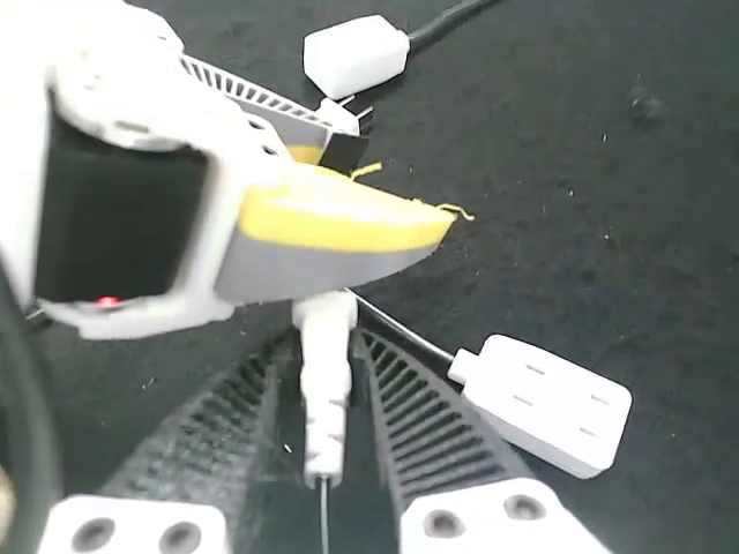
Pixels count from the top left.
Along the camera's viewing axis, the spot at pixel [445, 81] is 0.28 m out.
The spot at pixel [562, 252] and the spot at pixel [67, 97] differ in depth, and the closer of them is the spot at pixel [67, 97].
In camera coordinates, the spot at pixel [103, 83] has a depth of 0.08 m.
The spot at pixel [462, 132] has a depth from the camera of 0.26 m.
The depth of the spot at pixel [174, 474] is 0.08 m.
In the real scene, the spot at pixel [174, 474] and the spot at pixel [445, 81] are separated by 0.25 m, point to point.
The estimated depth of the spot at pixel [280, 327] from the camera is 0.21 m.
